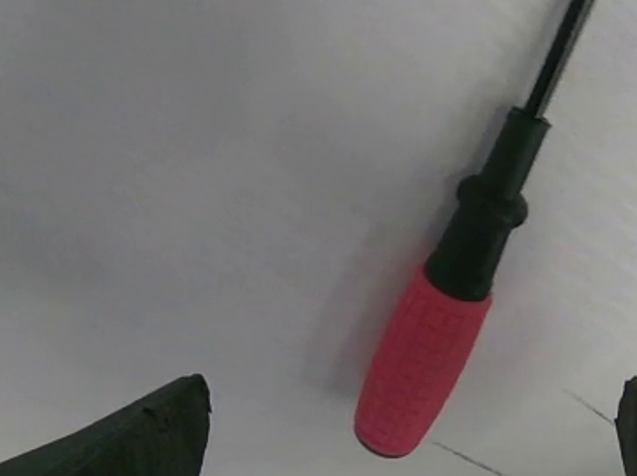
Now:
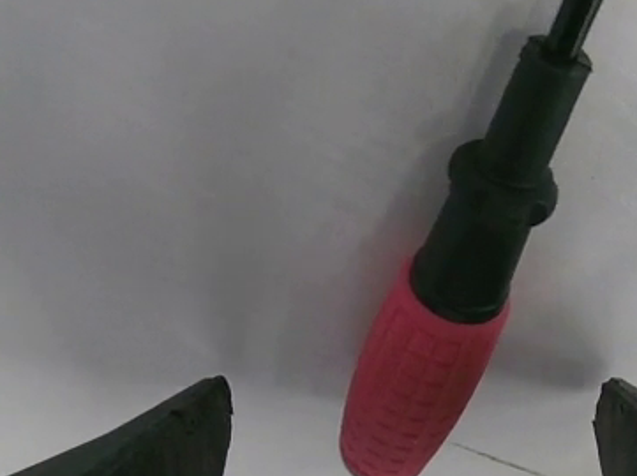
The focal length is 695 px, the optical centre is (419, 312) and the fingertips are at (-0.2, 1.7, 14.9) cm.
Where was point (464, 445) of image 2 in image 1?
[443, 443]
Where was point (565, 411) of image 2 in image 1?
[530, 409]
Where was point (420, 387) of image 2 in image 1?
[431, 354]
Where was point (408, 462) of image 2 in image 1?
[415, 427]
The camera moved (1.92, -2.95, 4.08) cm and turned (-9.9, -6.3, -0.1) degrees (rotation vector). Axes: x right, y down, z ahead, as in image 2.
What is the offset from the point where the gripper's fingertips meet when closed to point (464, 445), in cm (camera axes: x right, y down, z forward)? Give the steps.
Same point in image 1: (443, 443)
Lens distortion: small
Corrected for the turn = (443, 443) rotated by (9.9, 6.3, 0.1) degrees = (519, 322)
Disparity in y = 322 - 445 = -123 px
Pixels from centre = 322 - 312 = 10 px
Depth = (focal length * move down - pixels from centre * move ahead) / disparity = (695 * (-2.95) - 10 * 4.08) / (-123) = (-2050.25 - 40.8) / (-123) = -2091.05 / (-123) = 17.0 cm
Right of the camera = (x - centre x) * depth / focal length = (464 - 419) * 17.0 / 695 = 1.1 cm
Down from the camera = (y - centre y) * depth / focal length = (445 - 312) * 17.0 / 695 = 3.3 cm
From the fingertips = (right, down, depth) - fingertips = (1.1, 3.3, 17.0) - (-0.2, 1.7, 14.9) = (1.3, 1.6, 2.1) cm
Between the fingers? no
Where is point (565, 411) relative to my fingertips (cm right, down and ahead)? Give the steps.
Same point in image 1: (530, 409)
Lens distortion: small
Corrected for the turn = (530, 409) rotated by (9.9, 6.3, 0.1) degrees = (609, 289)
Disparity in y = 289 - 411 = -122 px
Pixels from centre = 289 - 312 = -23 px
Depth = (focal length * move down - pixels from centre * move ahead) / disparity = (695 * (-2.95) - (-23) * 4.08) / (-122) = (-2050.25 - (-93.84)) / (-122) = -1956.41 / (-122) = 16.0 cm
Right of the camera = (x - centre x) * depth / focal length = (565 - 419) * 16.0 / 695 = 3.4 cm
Down from the camera = (y - centre y) * depth / focal length = (411 - 312) * 16.0 / 695 = 2.3 cm
From the fingertips = (right, down, depth) - fingertips = (3.4, 2.3, 16.0) - (-0.2, 1.7, 14.9) = (3.6, 0.6, 1.1) cm
Between the fingers? maybe
